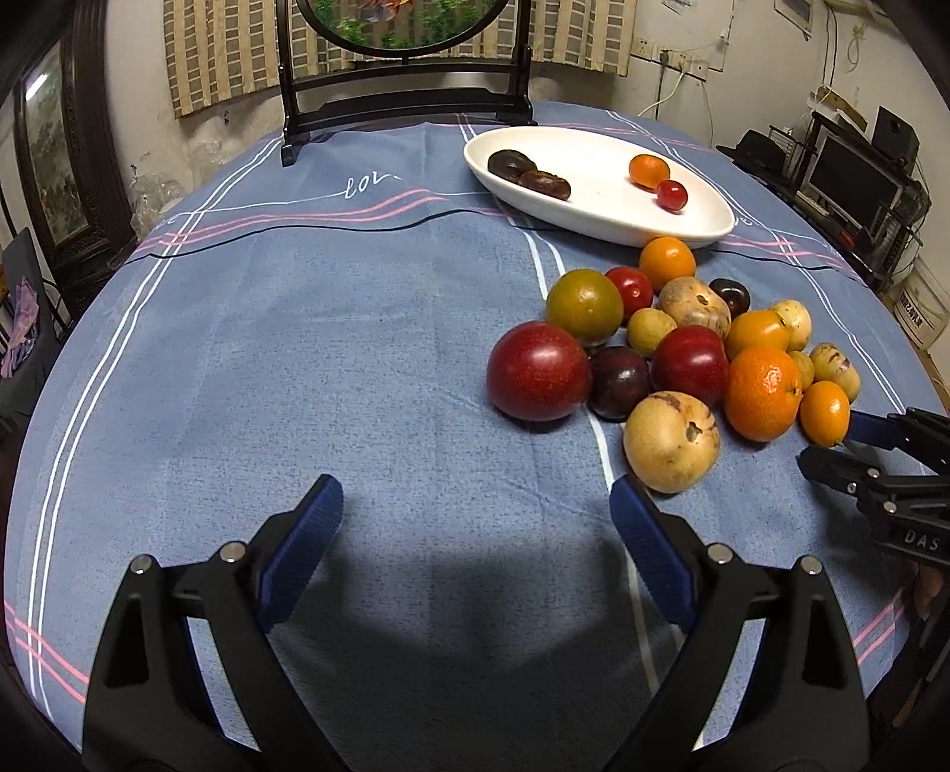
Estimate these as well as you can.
Query: How far do you reckon the yellow melon near (671, 442) is from the blue tablecloth near (356, 356)? No need to be exact. Tell me briefly.
Result: roughly 0.14 meters
Query: From the camera's point of view, which is nearer: the big red plum near (537, 371) or the dark wooden stand near (404, 112)? Tell me briefly.
Result: The big red plum is nearer the lens.
Query: Confirm or deny: the big red plum near (537, 371) is wider than 0.08 meters.
Result: no
Query: Is it the yellow melon near (671, 442) or the blue tablecloth near (356, 356) that's closer to the camera? Tell me briefly.
Result: the yellow melon
Query: How far apart are the dark wooden stand near (404, 112) and the big red plum near (537, 371) in real space, point to point? No need to be exact. Tell me briefly.
Result: Roughly 0.50 meters in a straight line.
